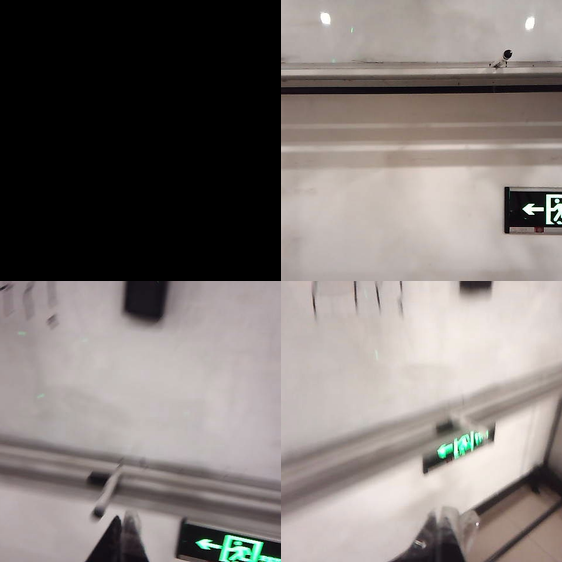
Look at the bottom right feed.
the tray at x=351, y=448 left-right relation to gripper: left
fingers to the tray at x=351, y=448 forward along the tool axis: 31.7 cm
